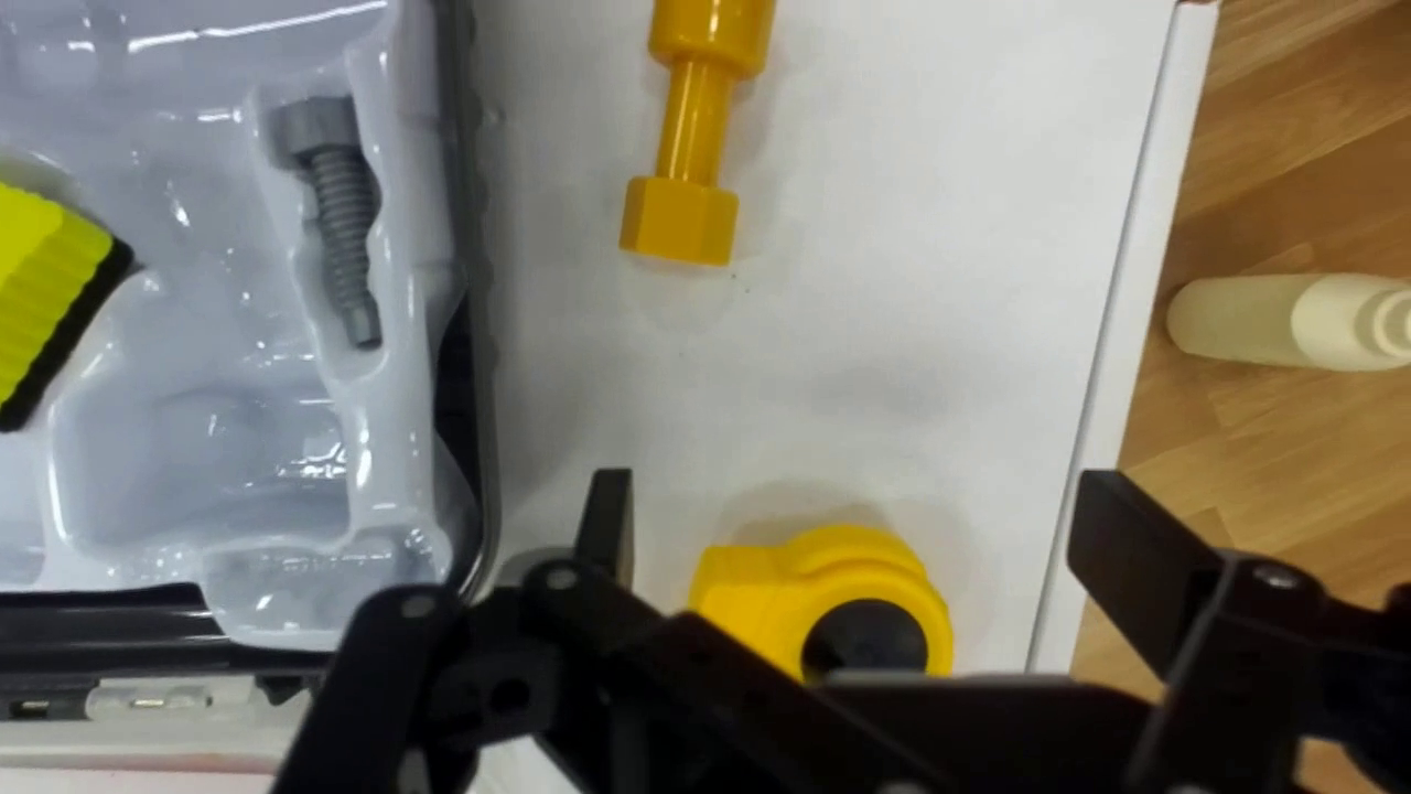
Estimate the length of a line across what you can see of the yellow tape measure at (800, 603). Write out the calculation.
True size ≈ 6.0 cm
Edge pixels: (688, 608), (942, 598)
Apparent size = √((942 − 688)² + (608 − 598)²) = 254 px
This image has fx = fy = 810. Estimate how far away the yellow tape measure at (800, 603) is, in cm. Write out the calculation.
Distance = focal length × true size / apparent size = 810 × 6.0 / 254 = 19.1 cm
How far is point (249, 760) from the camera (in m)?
0.23
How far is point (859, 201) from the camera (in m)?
0.21
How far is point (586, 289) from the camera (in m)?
0.22
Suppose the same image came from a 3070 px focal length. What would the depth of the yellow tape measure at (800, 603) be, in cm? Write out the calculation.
Distance = focal length × true size / apparent size = 3070 × 6.0 / 254 = 72.5 cm
